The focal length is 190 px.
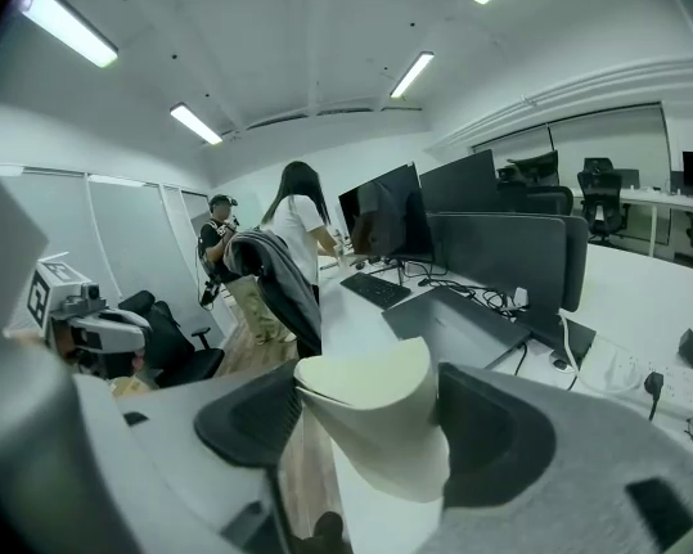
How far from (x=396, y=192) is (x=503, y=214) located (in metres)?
0.382

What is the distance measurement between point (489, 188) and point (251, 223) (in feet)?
13.420

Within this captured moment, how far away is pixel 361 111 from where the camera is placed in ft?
11.694

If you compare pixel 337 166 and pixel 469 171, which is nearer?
pixel 469 171

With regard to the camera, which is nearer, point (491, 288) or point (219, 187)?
point (491, 288)

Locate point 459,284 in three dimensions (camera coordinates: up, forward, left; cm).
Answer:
(-3.1, 64.0, -41.3)

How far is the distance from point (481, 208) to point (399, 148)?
13.628 ft

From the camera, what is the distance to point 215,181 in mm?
3477

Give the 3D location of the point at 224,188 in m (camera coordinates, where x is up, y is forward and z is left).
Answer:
(1.810, 3.529, 2.585)

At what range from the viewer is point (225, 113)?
2.513m

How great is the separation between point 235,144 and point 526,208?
195.20 inches

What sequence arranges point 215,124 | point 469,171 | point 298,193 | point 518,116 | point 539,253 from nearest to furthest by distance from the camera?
point 539,253, point 469,171, point 298,193, point 518,116, point 215,124

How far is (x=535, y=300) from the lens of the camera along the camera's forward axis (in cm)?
37.1

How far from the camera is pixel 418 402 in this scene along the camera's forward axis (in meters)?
0.062

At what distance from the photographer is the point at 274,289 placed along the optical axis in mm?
624

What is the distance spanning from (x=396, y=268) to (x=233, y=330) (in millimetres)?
3030

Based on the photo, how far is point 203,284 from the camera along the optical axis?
2.601 m

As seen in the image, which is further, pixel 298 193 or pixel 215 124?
pixel 215 124

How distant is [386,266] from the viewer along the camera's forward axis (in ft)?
3.600

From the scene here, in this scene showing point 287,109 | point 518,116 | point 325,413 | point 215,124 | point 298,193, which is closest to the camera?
point 325,413

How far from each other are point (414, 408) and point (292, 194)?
1.140 metres

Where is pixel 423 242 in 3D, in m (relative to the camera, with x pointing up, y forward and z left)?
(0.126, 0.662, -0.280)

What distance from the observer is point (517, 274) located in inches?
16.22
